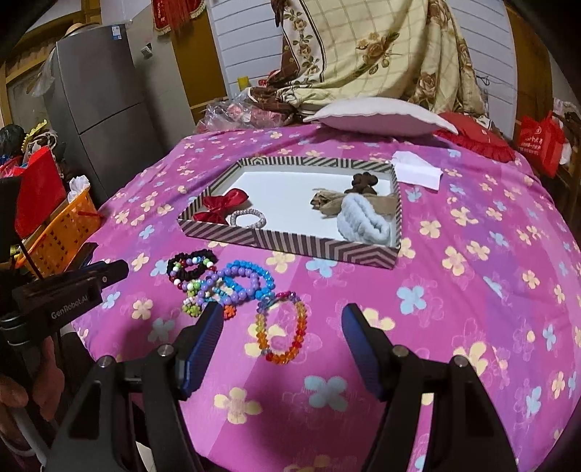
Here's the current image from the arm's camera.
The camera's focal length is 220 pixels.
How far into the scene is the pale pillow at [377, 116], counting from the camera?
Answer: 46.2 centimetres.
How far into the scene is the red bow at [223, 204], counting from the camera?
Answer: 37.2 centimetres.
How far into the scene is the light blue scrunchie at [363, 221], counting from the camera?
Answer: 24.8 centimetres.
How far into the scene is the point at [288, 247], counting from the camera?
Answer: 28.3 centimetres.
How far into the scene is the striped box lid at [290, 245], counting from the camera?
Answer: 27.7 centimetres.
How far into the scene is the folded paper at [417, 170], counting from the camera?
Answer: 36.6 centimetres.
